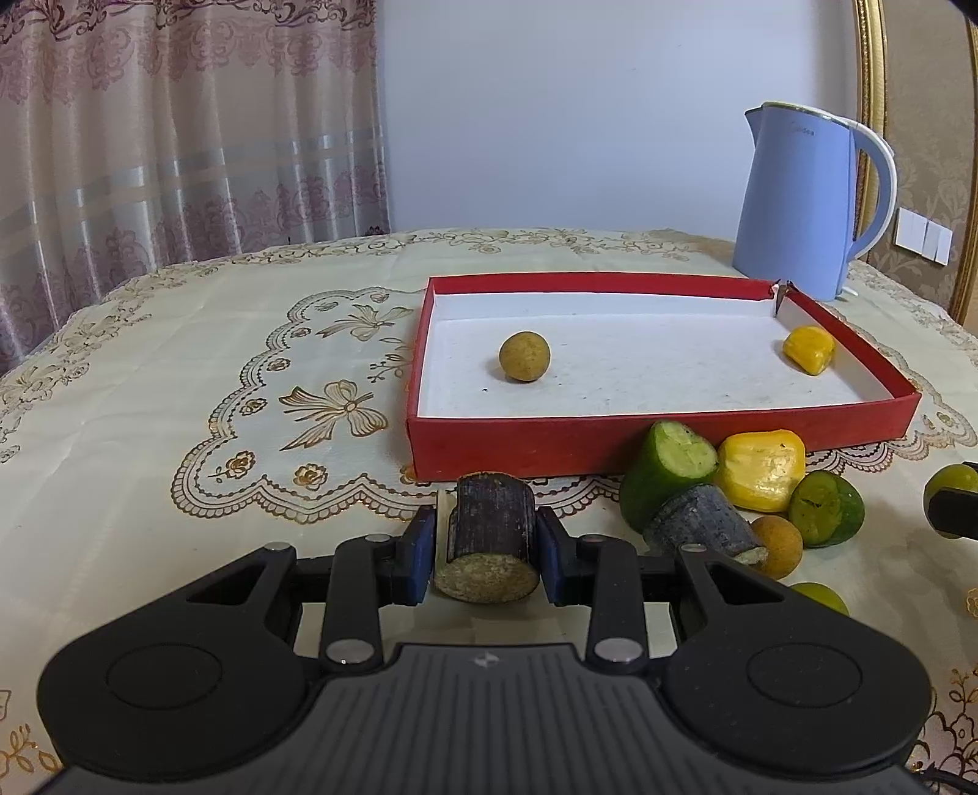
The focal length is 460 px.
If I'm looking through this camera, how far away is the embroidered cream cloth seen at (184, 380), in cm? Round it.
28 centimeters
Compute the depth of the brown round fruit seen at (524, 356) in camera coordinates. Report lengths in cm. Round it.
25 centimeters
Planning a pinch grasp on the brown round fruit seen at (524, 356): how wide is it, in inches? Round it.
1 inch
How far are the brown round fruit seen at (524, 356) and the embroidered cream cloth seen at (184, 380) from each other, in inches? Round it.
10 inches
